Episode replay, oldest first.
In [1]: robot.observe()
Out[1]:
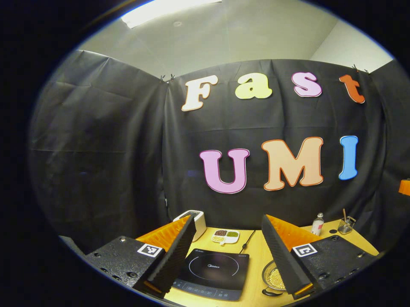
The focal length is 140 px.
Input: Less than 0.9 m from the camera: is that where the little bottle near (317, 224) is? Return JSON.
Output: {"answer": true}
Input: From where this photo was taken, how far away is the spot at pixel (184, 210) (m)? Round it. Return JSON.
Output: {"answer_m": 0.91}
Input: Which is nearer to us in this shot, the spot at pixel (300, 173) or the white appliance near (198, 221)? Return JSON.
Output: {"answer": "spot at pixel (300, 173)"}
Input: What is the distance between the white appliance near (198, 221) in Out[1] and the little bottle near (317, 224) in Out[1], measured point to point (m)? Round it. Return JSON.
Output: {"answer_m": 0.67}
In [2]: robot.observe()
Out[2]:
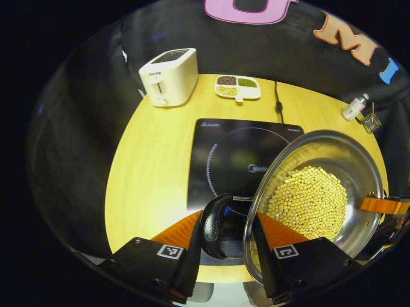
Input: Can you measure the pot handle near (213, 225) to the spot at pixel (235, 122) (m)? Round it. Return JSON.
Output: {"answer_m": 0.25}
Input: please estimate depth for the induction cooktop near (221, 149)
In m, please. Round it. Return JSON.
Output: {"answer_m": 0.27}
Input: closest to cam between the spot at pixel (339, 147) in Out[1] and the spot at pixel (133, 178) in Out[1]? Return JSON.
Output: {"answer": "spot at pixel (339, 147) in Out[1]"}
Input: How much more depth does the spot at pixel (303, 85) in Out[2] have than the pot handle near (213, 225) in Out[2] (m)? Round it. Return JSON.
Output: {"answer_m": 0.32}
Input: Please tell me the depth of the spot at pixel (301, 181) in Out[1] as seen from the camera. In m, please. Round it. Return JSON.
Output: {"answer_m": 0.58}
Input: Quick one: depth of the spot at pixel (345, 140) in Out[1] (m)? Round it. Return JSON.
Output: {"answer_m": 0.45}
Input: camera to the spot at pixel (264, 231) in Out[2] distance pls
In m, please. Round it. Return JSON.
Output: {"answer_m": 0.09}
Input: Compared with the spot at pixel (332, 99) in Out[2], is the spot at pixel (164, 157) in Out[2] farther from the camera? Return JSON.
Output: {"answer": false}
